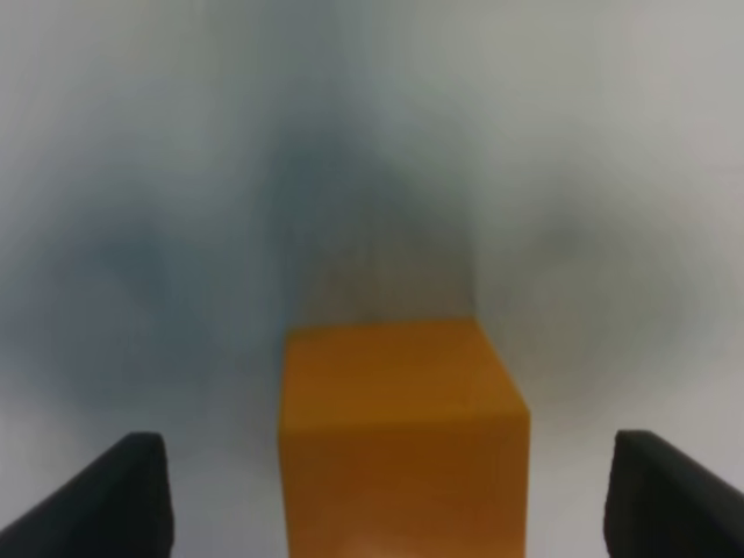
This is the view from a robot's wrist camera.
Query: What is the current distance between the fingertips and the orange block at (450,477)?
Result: 0.013 m
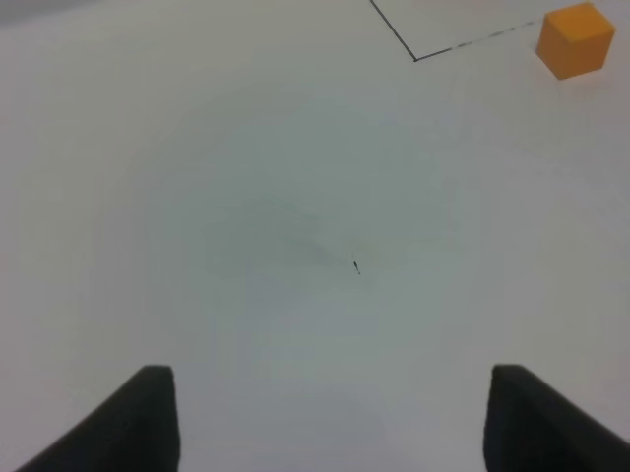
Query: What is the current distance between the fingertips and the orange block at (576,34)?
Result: 0.437 m
